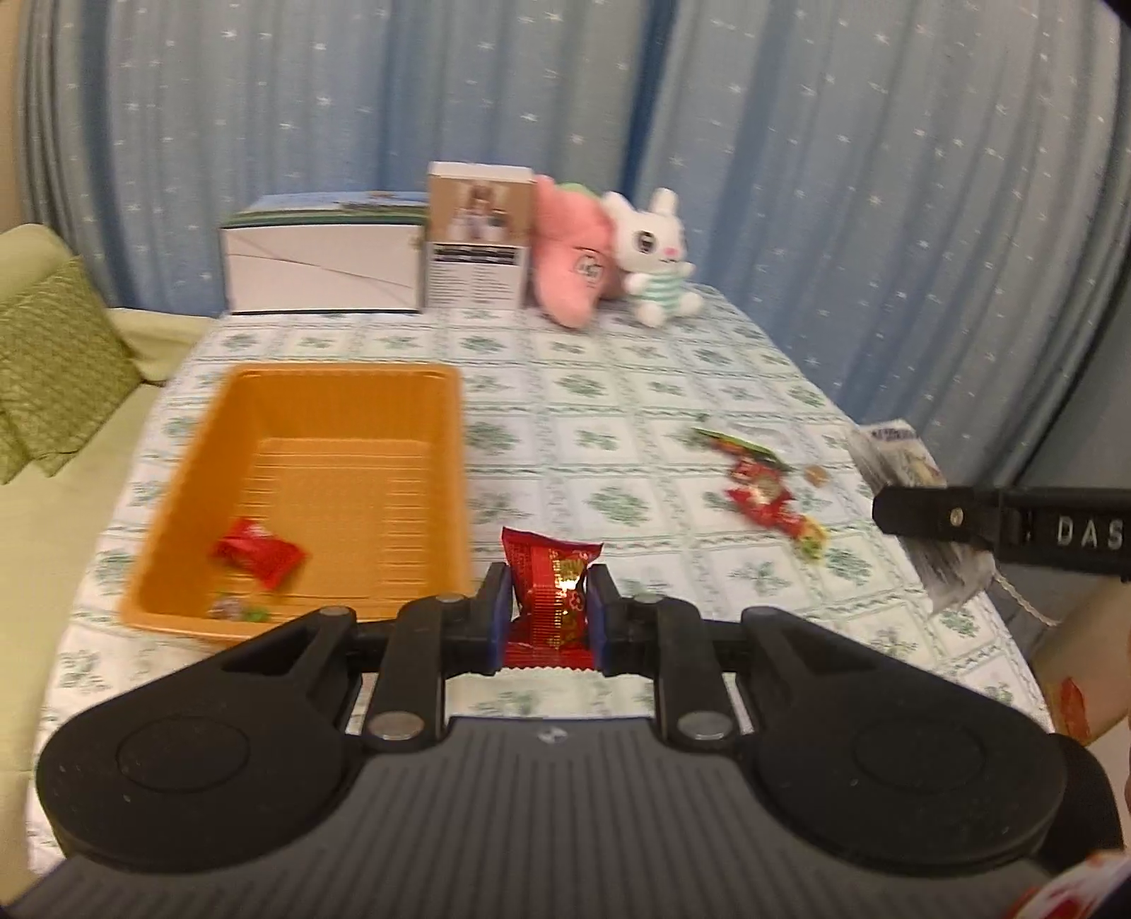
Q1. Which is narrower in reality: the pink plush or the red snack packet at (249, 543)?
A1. the red snack packet

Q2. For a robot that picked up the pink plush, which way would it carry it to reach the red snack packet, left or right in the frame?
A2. left

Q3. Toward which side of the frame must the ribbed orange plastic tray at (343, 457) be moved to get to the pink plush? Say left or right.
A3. right

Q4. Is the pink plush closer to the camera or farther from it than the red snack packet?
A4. farther

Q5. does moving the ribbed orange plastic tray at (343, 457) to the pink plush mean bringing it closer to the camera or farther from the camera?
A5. farther

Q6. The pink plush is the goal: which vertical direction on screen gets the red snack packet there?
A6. up

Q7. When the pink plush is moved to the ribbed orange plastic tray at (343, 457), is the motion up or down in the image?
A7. down

